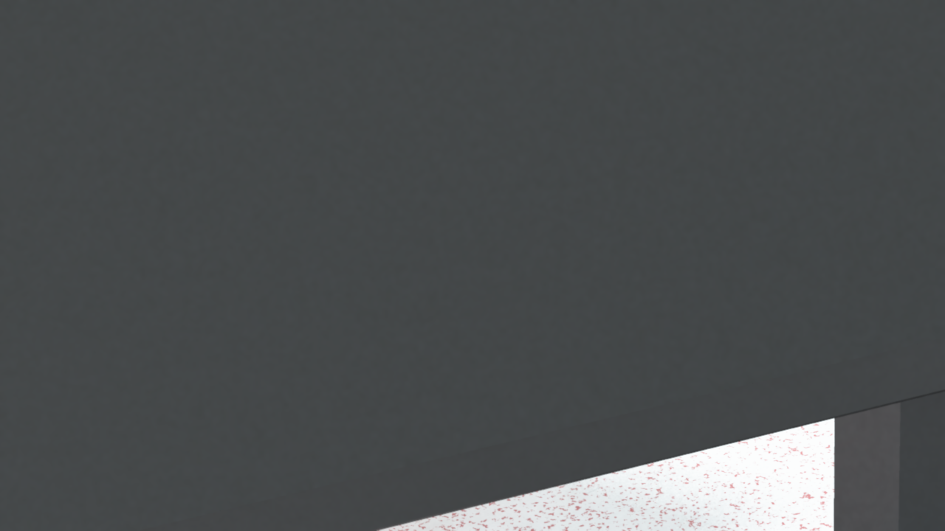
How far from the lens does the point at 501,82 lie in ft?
2.180

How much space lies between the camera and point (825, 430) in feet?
3.061

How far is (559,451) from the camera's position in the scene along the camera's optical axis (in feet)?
2.293

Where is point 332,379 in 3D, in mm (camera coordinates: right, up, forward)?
(-24, -19, 673)

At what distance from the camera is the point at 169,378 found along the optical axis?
0.660 metres

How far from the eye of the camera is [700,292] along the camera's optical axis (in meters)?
0.698

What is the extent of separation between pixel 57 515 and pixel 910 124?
16.6cm

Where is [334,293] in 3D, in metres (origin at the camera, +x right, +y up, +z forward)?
(-0.023, -0.005, 0.667)

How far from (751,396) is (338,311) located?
3.38 inches

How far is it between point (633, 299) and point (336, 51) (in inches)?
3.06

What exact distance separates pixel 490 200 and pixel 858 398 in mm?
90

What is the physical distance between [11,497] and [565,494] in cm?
27.1

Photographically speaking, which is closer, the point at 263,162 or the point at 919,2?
the point at 263,162

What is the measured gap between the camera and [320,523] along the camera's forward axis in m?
0.684

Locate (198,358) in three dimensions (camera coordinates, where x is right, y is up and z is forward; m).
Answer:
(-0.045, -0.015, 0.660)

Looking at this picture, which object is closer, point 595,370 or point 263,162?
point 263,162

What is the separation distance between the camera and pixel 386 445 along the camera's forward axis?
0.683 metres

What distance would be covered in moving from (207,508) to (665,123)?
0.102 m

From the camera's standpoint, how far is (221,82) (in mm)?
643

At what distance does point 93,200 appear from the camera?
0.641m
